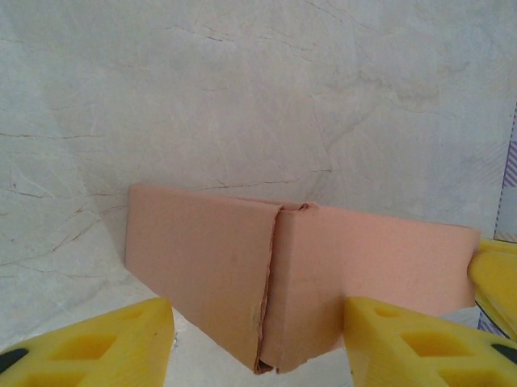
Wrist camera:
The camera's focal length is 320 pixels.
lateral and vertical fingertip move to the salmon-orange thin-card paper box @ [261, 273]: Right: 0.0 inches, up: 0.8 inches.
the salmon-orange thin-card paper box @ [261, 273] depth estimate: 3.1 inches.
